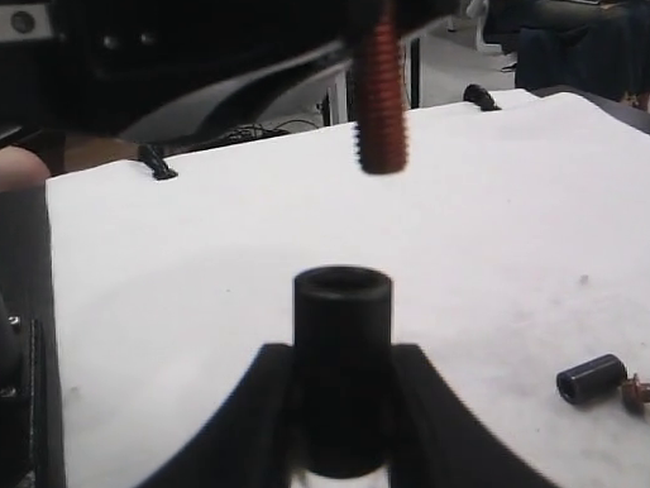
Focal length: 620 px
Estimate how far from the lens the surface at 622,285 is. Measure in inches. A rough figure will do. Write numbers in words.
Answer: seventeen inches
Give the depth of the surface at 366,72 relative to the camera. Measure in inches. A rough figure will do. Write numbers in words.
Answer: four inches
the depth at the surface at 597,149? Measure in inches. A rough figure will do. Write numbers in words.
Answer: twenty-five inches
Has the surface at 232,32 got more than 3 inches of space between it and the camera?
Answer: yes
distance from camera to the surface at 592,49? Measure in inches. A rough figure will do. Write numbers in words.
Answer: eighty-eight inches
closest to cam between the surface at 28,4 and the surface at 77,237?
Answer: the surface at 28,4
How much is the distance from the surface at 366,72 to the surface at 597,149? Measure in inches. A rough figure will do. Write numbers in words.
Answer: twenty-three inches
